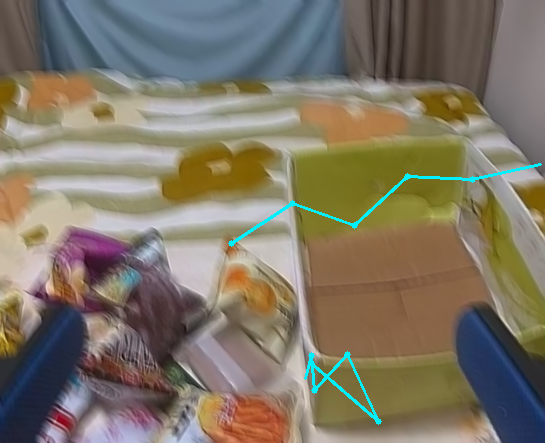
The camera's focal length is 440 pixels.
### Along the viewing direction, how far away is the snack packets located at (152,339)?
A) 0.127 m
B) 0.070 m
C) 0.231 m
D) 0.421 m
D) 0.421 m

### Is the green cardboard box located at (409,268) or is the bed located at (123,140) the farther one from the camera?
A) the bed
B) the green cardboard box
A) the bed

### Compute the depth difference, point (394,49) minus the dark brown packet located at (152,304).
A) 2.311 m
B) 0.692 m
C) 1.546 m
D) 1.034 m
D) 1.034 m

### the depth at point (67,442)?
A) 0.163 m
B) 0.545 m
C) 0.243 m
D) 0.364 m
D) 0.364 m

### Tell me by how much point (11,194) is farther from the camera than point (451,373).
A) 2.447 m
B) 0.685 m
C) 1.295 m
B) 0.685 m

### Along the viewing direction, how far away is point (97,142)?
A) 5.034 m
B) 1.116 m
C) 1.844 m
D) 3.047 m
B) 1.116 m

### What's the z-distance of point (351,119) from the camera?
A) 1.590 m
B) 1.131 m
B) 1.131 m

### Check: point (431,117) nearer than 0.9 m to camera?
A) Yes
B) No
B) No

